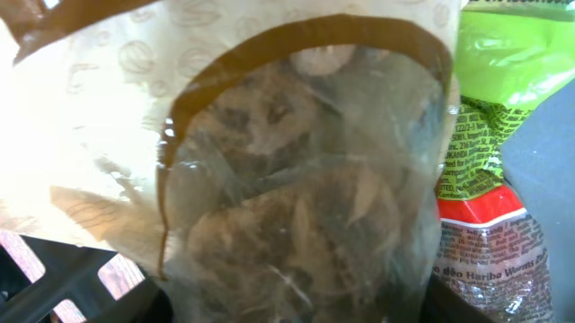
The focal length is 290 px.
distance from camera to pixel (335, 76)?
a. 4 cm
b. 7 cm
c. 10 cm
Answer: b.
Checking: how far is pixel (335, 32) from pixel (457, 171)?
a. 5 cm
b. 10 cm
c. 23 cm
Answer: a.
Please compute the straight-line distance between pixel (320, 284) and pixel (365, 194). In centimetres, please. A rough figure will do.
Answer: 2 cm.
Camera-to-pixel (320, 284) range?
a. 20 cm
b. 11 cm
c. 6 cm
d. 3 cm
Answer: c.
Find the distance between pixel (379, 175) and the camera.
a. 2 cm
b. 3 cm
c. 7 cm
d. 1 cm
Answer: c.
What is the direct line distance between pixel (379, 175) and pixel (489, 255)?
a. 7 cm
b. 4 cm
c. 12 cm
d. 19 cm
Answer: b.
